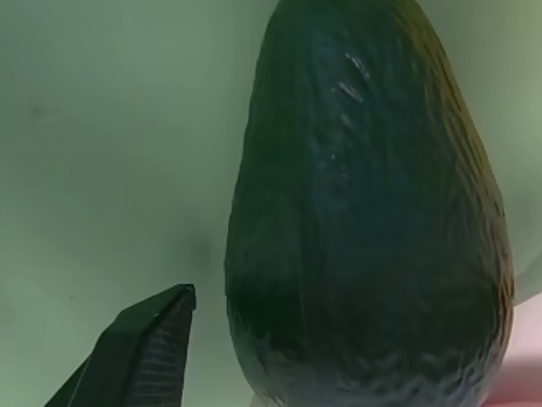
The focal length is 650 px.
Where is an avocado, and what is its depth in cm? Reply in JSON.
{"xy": [370, 278], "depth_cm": 10.8}
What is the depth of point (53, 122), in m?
0.13
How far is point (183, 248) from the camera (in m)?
0.15
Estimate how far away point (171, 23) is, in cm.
13.0
